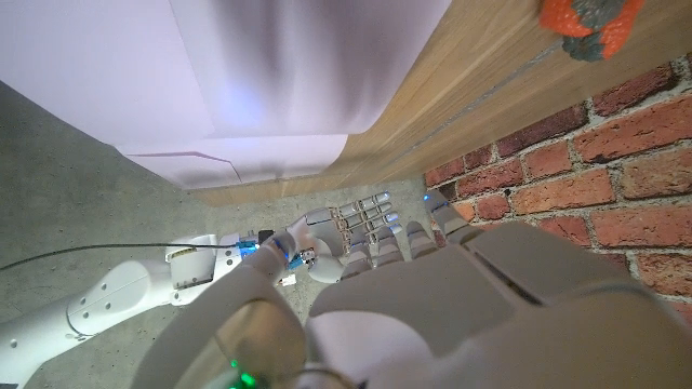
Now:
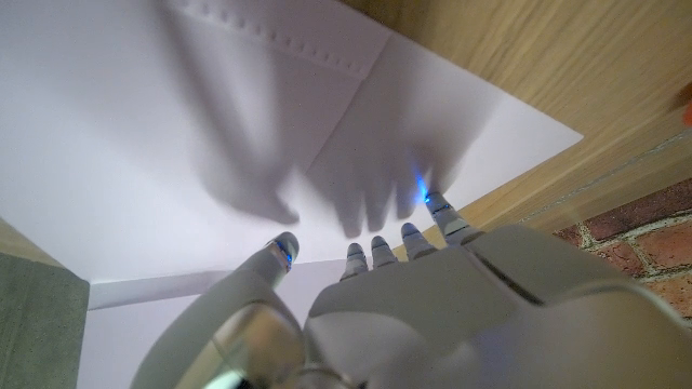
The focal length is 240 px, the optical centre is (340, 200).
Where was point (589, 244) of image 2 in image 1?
[495, 160]
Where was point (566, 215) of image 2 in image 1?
[480, 128]
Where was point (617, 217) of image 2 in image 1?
[518, 138]
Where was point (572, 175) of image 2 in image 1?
[475, 75]
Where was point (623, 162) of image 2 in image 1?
[513, 69]
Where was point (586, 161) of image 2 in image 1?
[483, 59]
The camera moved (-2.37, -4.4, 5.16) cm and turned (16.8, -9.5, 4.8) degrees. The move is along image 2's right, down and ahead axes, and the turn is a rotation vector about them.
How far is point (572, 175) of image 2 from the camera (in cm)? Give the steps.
In image 1: (475, 75)
Lens distortion: small, but non-square pixels can throw off triangulation
Depth ≈ 22.4 cm
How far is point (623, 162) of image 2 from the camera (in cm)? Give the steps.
In image 1: (513, 69)
Lens distortion: small, but non-square pixels can throw off triangulation
Depth ≈ 22.3 cm
